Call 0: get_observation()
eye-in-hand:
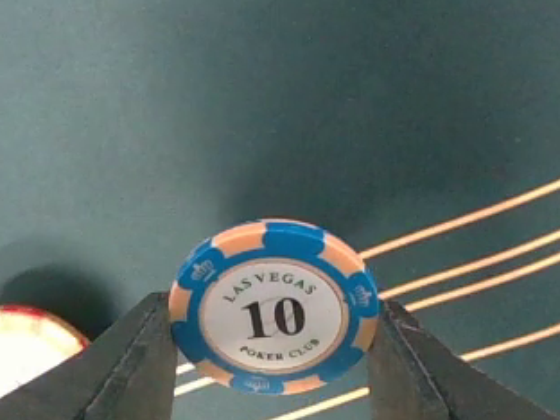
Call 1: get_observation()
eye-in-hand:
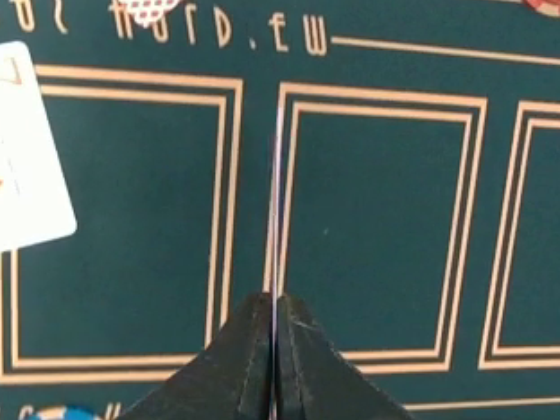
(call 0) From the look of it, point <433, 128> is 170 mm from the camera.
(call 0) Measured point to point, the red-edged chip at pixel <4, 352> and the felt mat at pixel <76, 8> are 82 mm apart.
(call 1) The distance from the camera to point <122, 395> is 253 mm.
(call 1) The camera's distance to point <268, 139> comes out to 244 mm.
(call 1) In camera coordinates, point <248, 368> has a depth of 98 mm.
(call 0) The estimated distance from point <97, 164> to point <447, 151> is 85 mm.
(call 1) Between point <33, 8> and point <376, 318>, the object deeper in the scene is point <376, 318>.
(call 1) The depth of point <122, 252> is 241 mm.
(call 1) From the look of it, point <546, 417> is 294 mm from the camera.
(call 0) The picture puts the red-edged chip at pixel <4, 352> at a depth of 168 mm.
